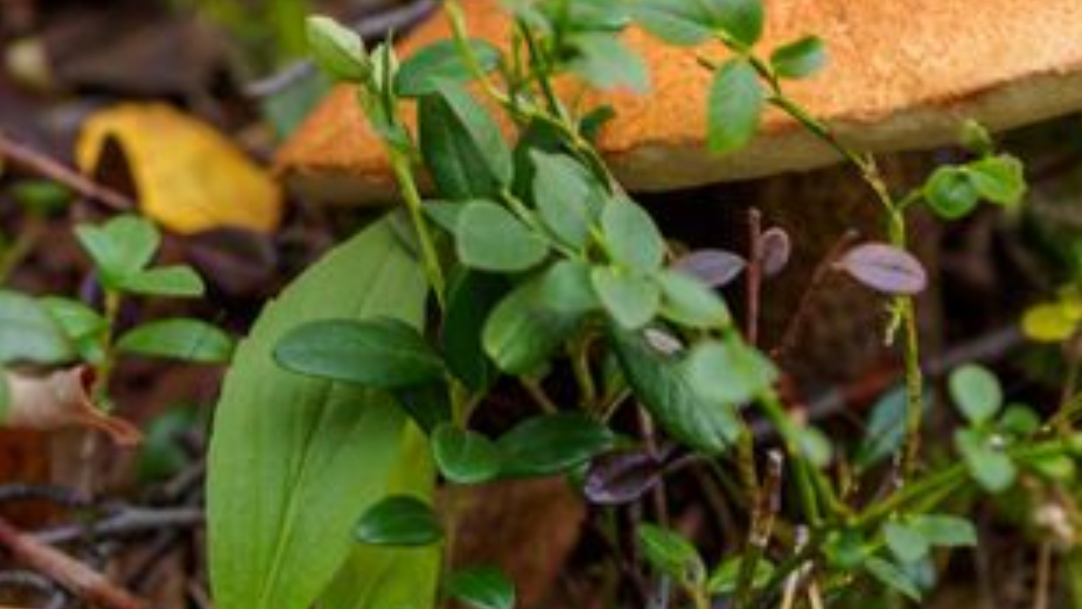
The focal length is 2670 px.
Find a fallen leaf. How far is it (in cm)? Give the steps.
Pixel: (183, 169)
Edge pixels: (85, 124), (278, 218)
Apparent size = sqrt((278 - 85)^2 + (218 - 124)^2) = 215 px
Real size: about 3.2 cm
Depth = focal length * real size / apparent size = 2670 * 3.2 / 215 = 39.7 cm
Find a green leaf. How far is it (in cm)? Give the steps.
Pixel: (358, 351)
Edge pixels: (274, 348), (442, 362)
Apparent size = sqrt((442 - 274)^2 + (362 - 348)^2) = 169 px
Real size: about 1.9 cm
Depth = focal length * real size / apparent size = 2670 * 1.9 / 169 = 30.0 cm
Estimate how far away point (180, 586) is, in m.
0.347
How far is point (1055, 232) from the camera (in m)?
0.397
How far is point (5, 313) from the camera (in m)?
0.282
